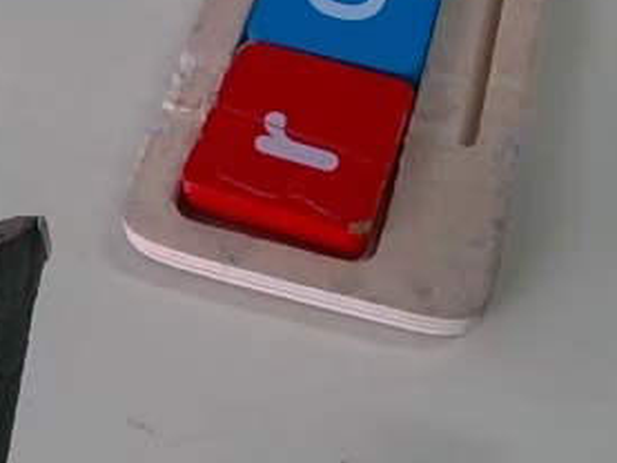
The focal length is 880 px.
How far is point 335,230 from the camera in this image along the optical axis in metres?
0.136

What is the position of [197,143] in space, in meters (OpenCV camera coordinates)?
(-0.018, -0.014, 0.141)

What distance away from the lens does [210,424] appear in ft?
0.436

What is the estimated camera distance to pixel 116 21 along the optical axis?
0.166 meters

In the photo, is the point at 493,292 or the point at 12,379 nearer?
the point at 12,379

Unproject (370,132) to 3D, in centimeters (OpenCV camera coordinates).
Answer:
(1.0, -1.6, 14.4)

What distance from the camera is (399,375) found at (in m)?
0.138

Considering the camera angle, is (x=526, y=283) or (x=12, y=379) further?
(x=526, y=283)

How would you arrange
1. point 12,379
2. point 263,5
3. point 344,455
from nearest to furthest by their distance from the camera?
point 12,379 → point 344,455 → point 263,5

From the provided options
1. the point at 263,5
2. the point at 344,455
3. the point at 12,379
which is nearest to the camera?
the point at 12,379

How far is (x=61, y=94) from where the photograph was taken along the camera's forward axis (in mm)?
158

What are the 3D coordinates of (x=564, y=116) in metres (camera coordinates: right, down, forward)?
(0.047, -0.021, 0.161)

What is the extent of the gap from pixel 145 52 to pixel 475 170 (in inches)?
2.56

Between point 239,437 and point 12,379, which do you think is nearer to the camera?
point 12,379

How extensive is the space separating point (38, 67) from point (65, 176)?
25 mm

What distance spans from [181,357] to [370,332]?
30 mm

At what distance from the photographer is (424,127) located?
0.151m

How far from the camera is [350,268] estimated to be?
0.453 feet

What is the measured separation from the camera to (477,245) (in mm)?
141

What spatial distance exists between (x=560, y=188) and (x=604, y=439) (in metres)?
0.043

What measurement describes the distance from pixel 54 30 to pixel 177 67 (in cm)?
2.8

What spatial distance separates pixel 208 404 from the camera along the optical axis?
13.4 centimetres

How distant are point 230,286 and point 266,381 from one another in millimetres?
17
